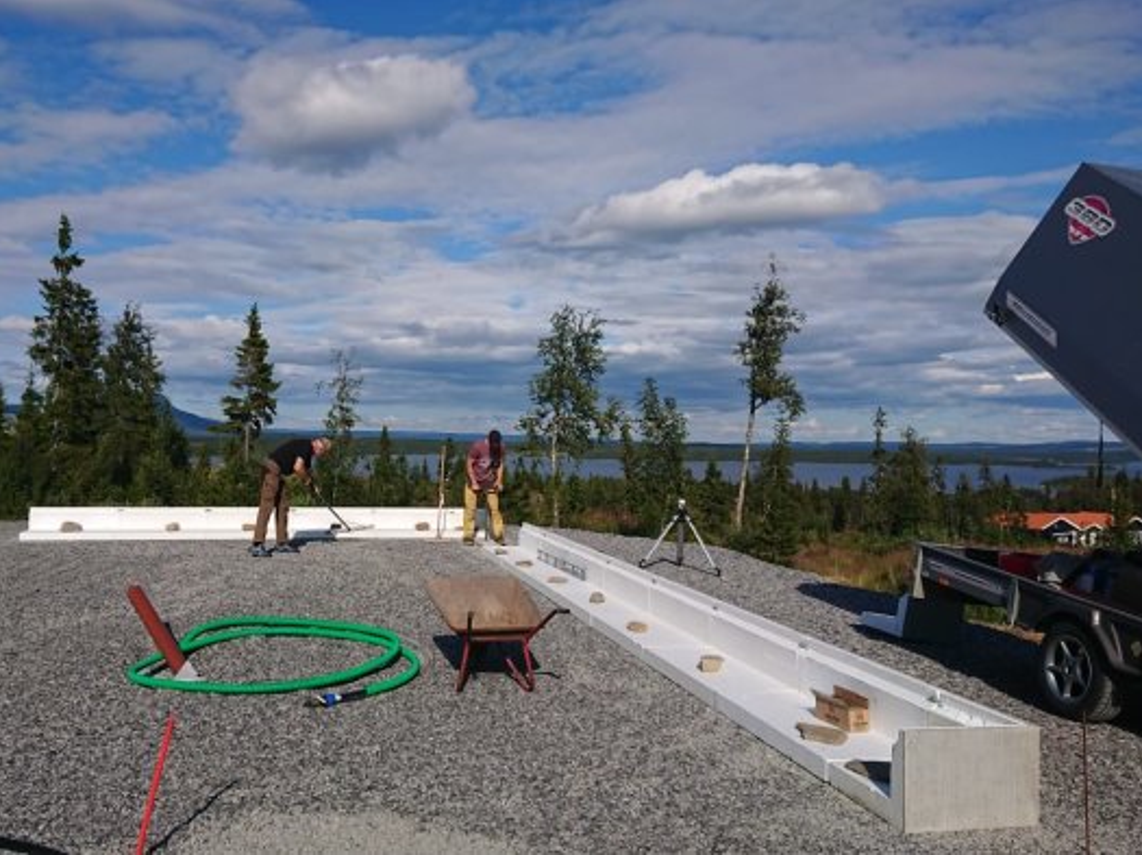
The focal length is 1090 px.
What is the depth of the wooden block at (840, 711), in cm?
677.3
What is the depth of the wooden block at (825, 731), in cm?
653.5
